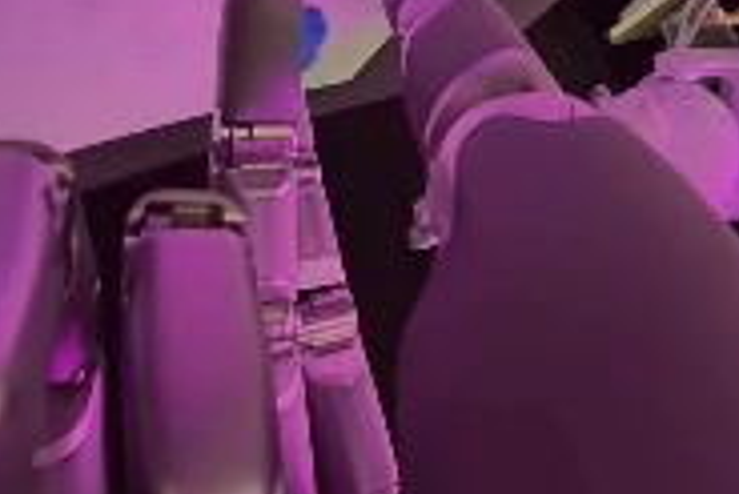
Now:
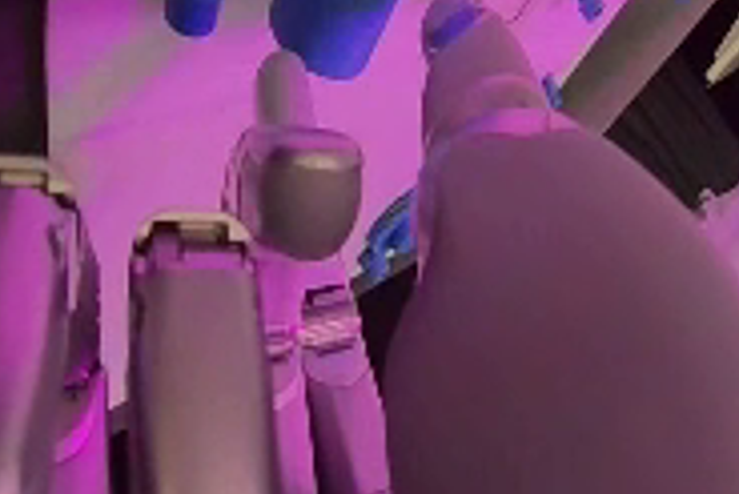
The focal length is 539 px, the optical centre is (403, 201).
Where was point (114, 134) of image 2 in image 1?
out of view
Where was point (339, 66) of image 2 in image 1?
out of view
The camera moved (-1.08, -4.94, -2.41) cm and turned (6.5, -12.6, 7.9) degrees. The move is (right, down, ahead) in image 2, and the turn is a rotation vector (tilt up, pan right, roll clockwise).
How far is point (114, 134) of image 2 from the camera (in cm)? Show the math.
Same point in image 1: out of view, so can't triangulate
Depth: about 15.5 cm
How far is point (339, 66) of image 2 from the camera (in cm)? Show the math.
Same point in image 1: out of view, so can't triangulate
Depth: about 14.6 cm
